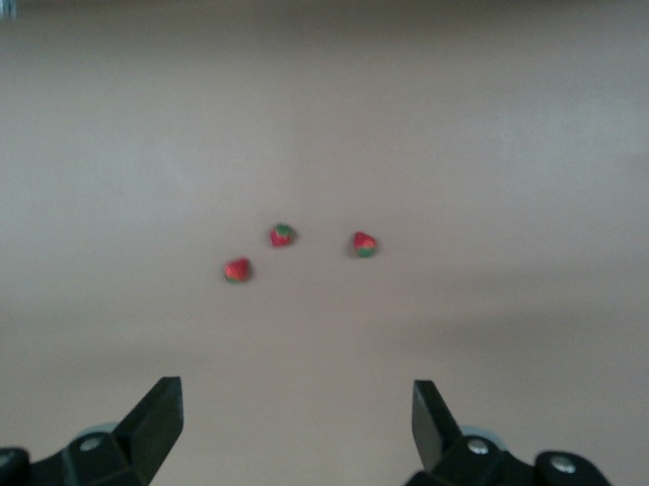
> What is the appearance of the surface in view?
A plain, pale greyish-beige surface.
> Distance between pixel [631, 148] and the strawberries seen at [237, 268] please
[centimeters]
58.7 cm
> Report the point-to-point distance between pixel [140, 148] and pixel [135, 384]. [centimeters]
36.2 cm
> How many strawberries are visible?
Three strawberries.
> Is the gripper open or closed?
The gripper is open.
